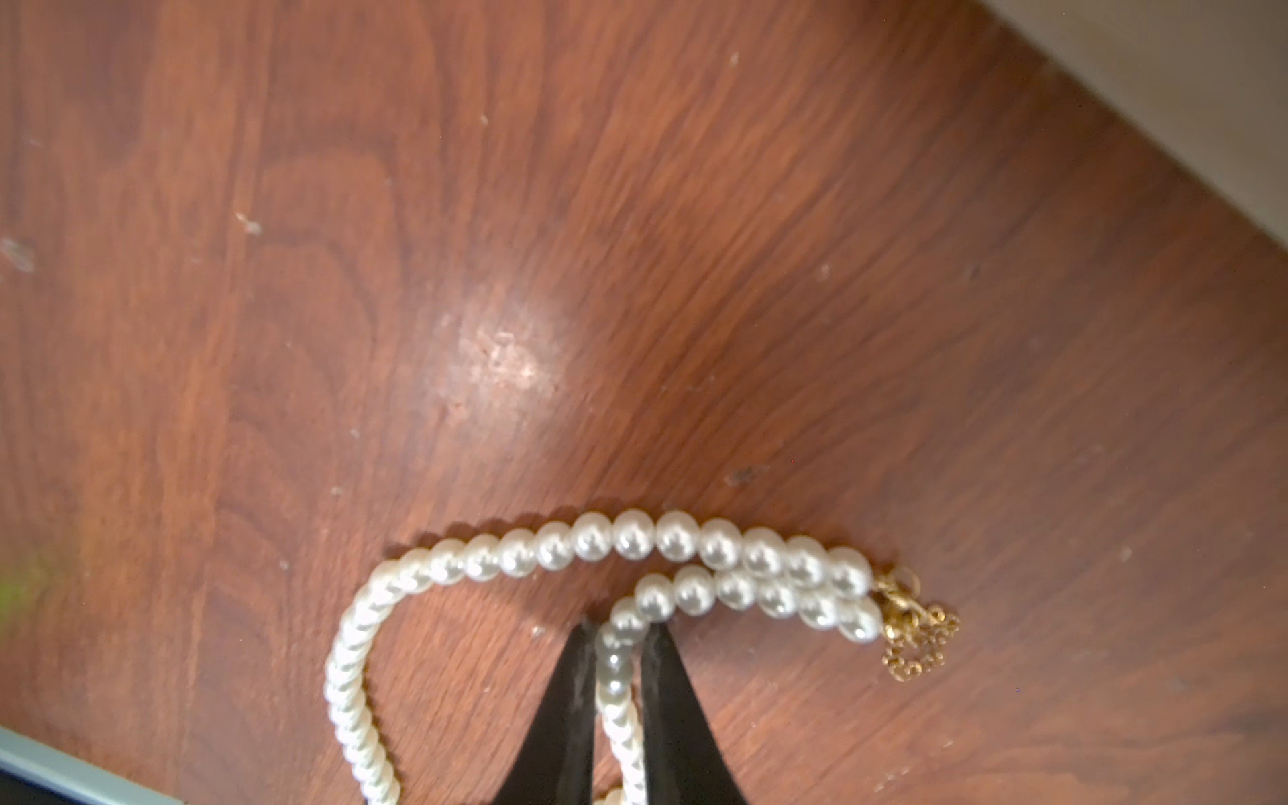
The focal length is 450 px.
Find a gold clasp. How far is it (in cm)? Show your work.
Position in the image: (919, 627)
Edges: (884, 625), (957, 617)
Span in the image = √((957 - 884)² + (625 - 617)²) = 73 px
True span ≈ 1.3 cm
Depth = focal length × true span / span in the image = 450 × 1.3 / 73 = 8.0 cm
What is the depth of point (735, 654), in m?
0.094
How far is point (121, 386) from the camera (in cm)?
8.1
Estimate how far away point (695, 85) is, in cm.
5.6
